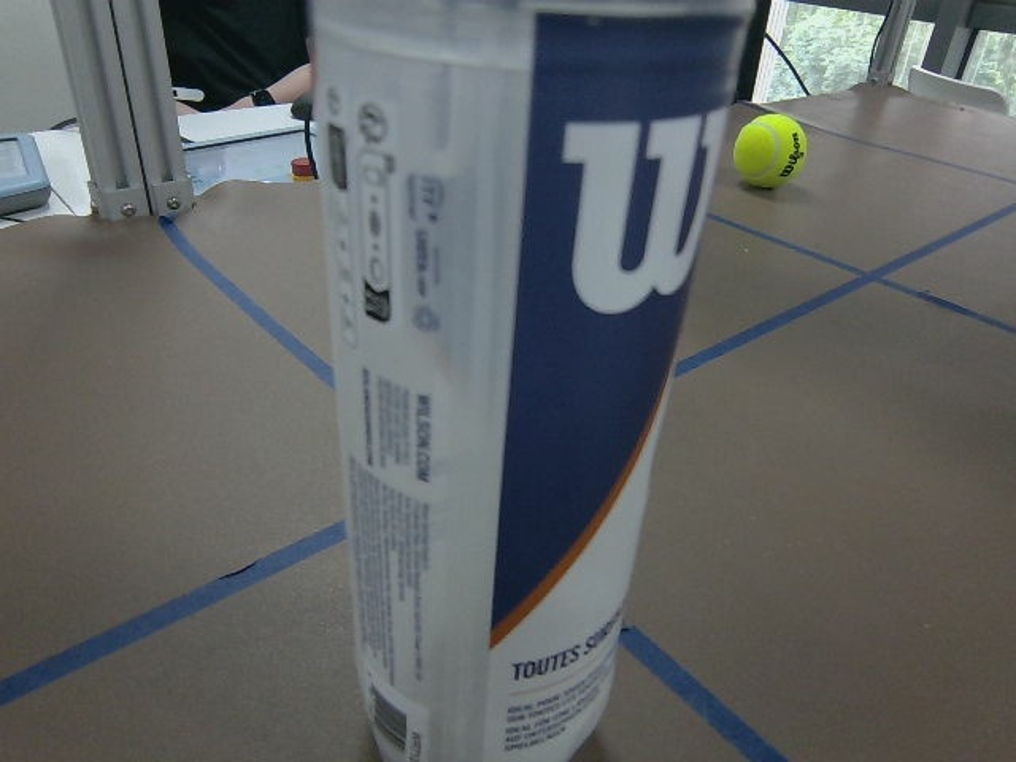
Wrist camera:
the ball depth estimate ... 27.1 in
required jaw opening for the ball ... 2.6 in
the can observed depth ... 4.2 in
